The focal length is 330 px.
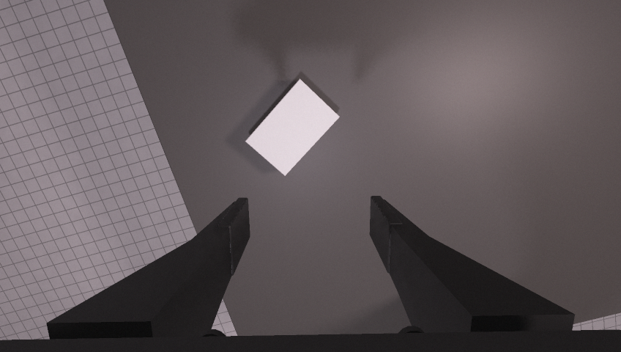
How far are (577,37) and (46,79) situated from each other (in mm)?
1384

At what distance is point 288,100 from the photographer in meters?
0.410

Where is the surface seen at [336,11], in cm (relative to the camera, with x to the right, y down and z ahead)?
(3.4, -21.3, 42.4)

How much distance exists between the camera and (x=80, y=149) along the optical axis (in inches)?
44.63

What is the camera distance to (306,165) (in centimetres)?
47.5

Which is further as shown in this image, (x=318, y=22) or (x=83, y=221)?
(x=83, y=221)

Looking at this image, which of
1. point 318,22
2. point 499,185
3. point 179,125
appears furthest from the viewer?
point 499,185

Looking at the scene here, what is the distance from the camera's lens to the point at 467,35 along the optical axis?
17.10 inches

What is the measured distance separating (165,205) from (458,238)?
1.017 m

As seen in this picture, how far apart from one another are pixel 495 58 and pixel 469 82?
0.045 m

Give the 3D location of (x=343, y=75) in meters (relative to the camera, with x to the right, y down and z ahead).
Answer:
(0.045, -0.136, 0.444)

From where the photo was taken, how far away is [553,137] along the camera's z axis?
47.1 cm

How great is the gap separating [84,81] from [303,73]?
98.6 centimetres

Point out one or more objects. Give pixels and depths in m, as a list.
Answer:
- box (292,127): 0.418 m

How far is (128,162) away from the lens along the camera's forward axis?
1.148 meters

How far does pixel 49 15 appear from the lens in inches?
40.44

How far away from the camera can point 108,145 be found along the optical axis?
1.132m

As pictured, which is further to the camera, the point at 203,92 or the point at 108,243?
the point at 108,243
